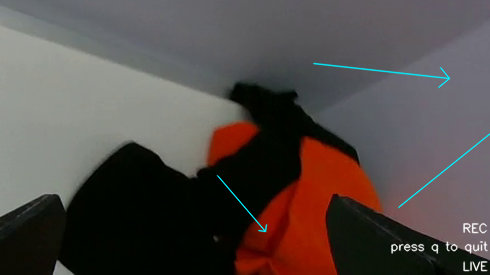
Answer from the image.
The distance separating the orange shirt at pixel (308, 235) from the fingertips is 244 mm.
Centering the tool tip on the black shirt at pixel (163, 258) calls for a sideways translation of 24 mm left.
